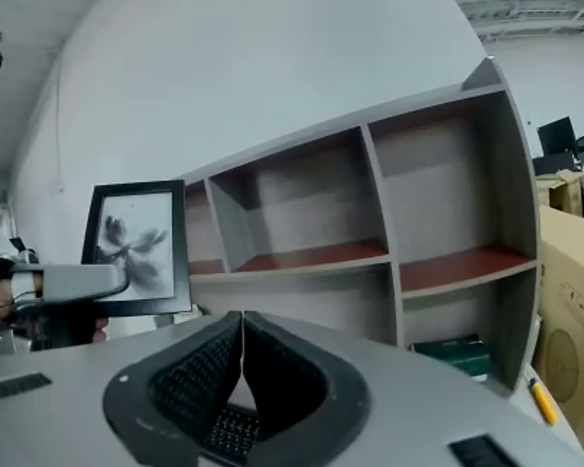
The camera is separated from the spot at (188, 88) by five hundred twenty-one millimetres.
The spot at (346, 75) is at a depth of four hundred seventeen millimetres.
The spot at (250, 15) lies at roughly four hundred twenty-eight millimetres from the camera.
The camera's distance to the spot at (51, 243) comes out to one thousand sixty-six millimetres.
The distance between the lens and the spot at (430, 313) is four hundred sixty-seven millimetres.
